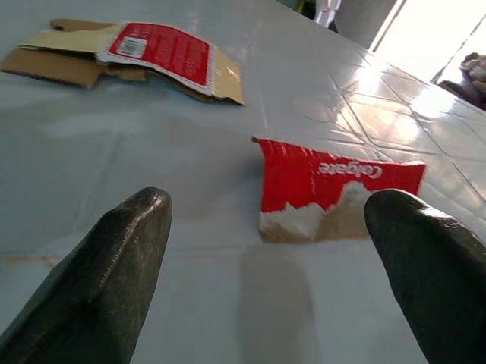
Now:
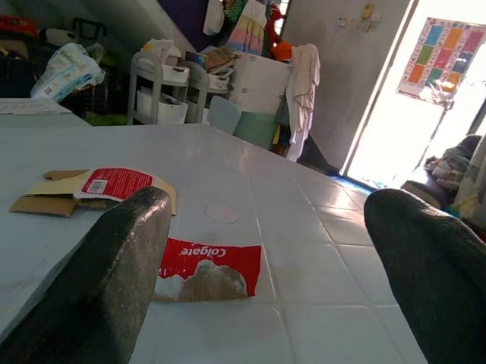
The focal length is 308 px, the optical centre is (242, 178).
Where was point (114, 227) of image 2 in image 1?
on the gripper
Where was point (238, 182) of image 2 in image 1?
[311, 65]
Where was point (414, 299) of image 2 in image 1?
on the gripper
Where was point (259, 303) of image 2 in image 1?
hidden
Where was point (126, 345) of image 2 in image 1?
on the gripper
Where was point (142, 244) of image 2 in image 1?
on the gripper
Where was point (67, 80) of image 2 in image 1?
out of view
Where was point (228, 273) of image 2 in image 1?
hidden
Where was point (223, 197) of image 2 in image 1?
[304, 85]
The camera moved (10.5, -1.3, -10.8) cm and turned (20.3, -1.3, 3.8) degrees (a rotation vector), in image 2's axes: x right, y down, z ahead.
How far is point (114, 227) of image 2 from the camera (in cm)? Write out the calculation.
In image 1: it moves with the camera, so can't triangulate
Depth ≈ 7.0 cm
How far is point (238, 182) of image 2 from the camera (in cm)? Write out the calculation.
In image 1: (311, 65)
Lens distortion: small
With the camera's turn undone = (311, 65) rotated by (-20.3, 1.3, -3.8) degrees = (310, 174)
Disparity in x = 310 - 238 = 72 px
Pixels from centre = 310 - 242 = 68 px
Depth = (focal length * move right - pixels from centre * move ahead) / disparity = (308 * 10.5 - 68 * (-10.8)) / 72 = (3234 - (-734.4)) / 72 = 3968.4 / 72 = 55.1 cm
